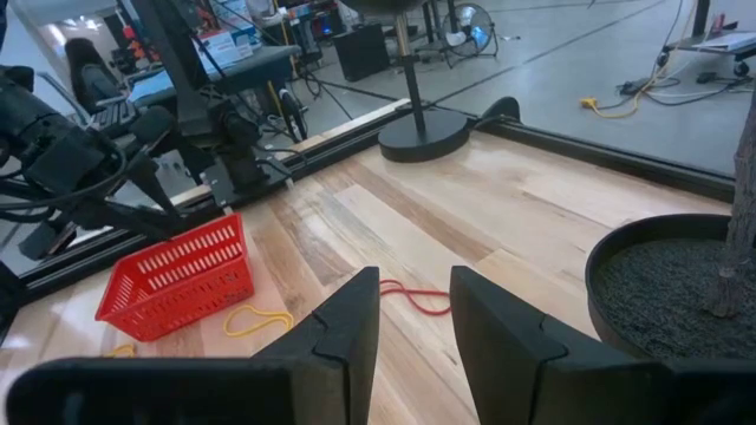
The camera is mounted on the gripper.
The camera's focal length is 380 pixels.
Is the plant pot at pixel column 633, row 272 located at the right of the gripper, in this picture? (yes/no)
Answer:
yes
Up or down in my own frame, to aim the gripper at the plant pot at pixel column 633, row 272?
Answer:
down
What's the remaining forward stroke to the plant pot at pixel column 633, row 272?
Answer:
98mm
